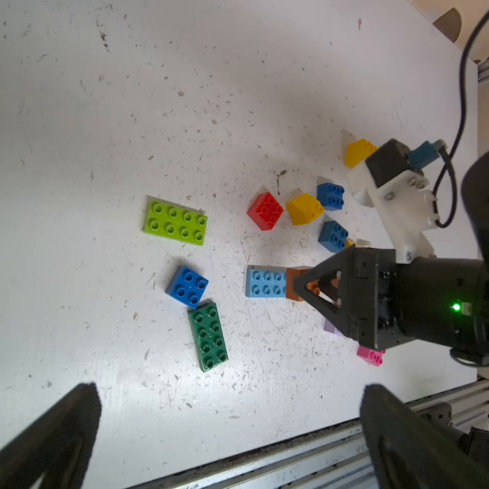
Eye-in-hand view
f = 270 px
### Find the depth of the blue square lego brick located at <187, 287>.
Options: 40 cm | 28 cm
28 cm

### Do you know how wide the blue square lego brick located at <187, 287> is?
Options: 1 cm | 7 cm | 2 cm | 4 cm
4 cm

